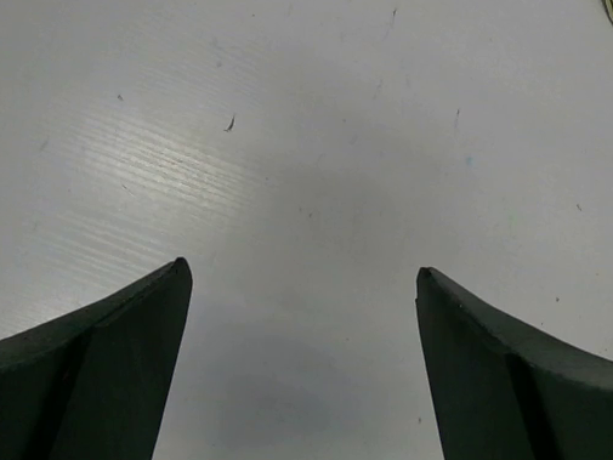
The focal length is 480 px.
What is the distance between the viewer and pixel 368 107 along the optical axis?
0.330m

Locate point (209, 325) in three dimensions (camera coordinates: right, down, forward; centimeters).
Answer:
(-6.1, 6.0, 30.4)

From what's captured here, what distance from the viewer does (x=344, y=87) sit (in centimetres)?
32.7

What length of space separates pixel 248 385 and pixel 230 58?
0.697 ft

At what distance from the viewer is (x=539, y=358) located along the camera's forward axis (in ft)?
0.254

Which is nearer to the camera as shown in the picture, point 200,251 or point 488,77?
point 200,251

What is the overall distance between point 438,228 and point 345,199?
0.240 feet

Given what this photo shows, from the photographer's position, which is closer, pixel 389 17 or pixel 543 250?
pixel 389 17

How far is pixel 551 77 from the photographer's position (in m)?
0.365

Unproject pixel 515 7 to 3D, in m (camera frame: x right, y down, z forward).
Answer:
(0.163, -0.173, 0.359)

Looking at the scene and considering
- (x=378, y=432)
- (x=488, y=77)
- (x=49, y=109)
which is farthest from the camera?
(x=488, y=77)

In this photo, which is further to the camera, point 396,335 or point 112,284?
point 396,335

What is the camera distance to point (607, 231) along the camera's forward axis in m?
0.374

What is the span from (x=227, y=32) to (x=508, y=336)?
282mm

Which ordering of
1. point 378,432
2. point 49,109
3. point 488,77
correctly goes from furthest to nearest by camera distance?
point 488,77, point 378,432, point 49,109

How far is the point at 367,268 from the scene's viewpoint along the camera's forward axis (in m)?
0.328

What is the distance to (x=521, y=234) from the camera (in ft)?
1.166

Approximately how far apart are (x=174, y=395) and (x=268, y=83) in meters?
0.209

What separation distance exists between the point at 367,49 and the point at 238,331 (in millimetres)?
213

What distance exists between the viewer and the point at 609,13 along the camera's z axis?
0.375m

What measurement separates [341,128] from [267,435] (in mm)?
209

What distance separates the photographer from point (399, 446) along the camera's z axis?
330mm

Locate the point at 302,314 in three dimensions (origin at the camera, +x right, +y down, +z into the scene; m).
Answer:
(-0.002, 0.056, 0.317)
